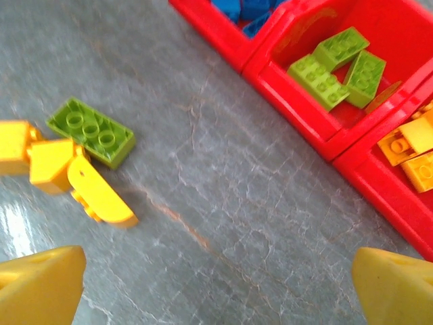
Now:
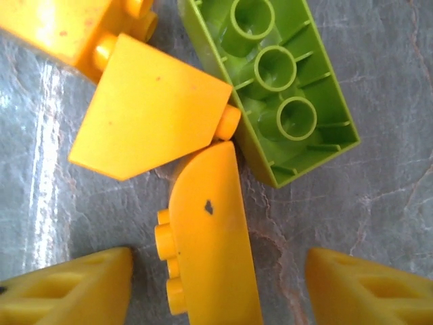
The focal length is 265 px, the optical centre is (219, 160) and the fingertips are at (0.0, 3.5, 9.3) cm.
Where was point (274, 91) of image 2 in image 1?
[94, 136]
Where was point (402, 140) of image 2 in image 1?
[173, 126]
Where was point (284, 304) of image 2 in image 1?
[161, 212]
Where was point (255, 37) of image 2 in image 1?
[79, 126]
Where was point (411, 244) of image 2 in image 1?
[206, 159]
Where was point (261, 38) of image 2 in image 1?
[81, 125]
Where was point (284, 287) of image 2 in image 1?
[156, 205]
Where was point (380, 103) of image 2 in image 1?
[155, 119]
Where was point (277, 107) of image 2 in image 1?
[99, 140]
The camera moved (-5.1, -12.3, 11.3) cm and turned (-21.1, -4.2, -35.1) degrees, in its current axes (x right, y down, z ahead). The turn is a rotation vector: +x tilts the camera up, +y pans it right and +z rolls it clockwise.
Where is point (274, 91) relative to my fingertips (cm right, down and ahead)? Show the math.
In image 1: (94, 136)
Lens distortion: small
Without the rotation = (94, 136) rotated by (21.1, 4.2, 35.1) degrees = (171, -37)
Disparity in y = -37 - 91 = -128 px
Pixels from centre = -37 - 160 = -197 px
Depth = (focal length * move down - pixels from centre * move ahead) / disparity = (265 * (-12.3) - (-197) * 11.3) / (-128) = (-3259.5 - (-2226.1)) / (-128) = -1033.4 / (-128) = 8.1 cm
Right of the camera = (x - centre x) * depth / focal length = (274 - 219) * 8.1 / 265 = 1.7 cm
Down from the camera = (y - centre y) * depth / focal length = (91 - 160) * 8.1 / 265 = -2.1 cm
From the fingertips = (right, down, depth) - fingertips = (1.7, -2.1, 8.1) - (0.0, 3.5, 9.3) = (1.7, -5.6, -1.2) cm
Between the fingers? no
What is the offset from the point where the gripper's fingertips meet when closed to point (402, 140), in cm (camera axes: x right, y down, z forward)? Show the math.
In image 1: (173, 126)
Lens distortion: small
Without the rotation = (173, 126) rotated by (21.1, 4.2, 35.1) degrees = (250, 6)
Disparity in x = 250 - 402 = -152 px
Pixels from centre = 250 - 219 = 31 px
Depth = (focal length * move right - pixels from centre * move ahead) / disparity = (265 * (-5.1) - 31 * 11.3) / (-152) = (-1351.5 - 350.3) / (-152) = -1701.8 / (-152) = 11.2 cm
Right of the camera = (x - centre x) * depth / focal length = (402 - 219) * 11.2 / 265 = 7.7 cm
Down from the camera = (y - centre y) * depth / focal length = (140 - 160) * 11.2 / 265 = -0.8 cm
From the fingertips = (right, down, depth) - fingertips = (7.7, -0.8, 11.2) - (0.0, 3.5, 9.3) = (7.7, -4.3, 1.9) cm
Between the fingers? no
